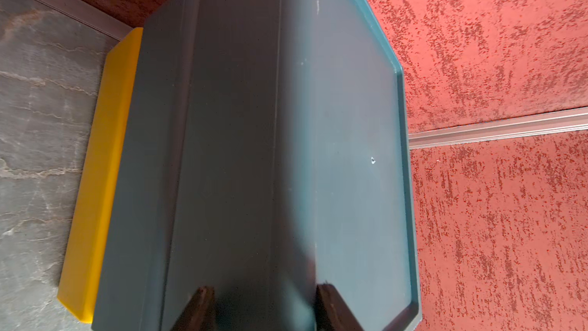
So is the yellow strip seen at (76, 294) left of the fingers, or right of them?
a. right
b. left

b. left

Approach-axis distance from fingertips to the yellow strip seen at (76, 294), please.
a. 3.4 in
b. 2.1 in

b. 2.1 in

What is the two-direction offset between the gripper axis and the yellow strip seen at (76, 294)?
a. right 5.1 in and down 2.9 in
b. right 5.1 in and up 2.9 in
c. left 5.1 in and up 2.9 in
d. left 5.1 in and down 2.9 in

d. left 5.1 in and down 2.9 in

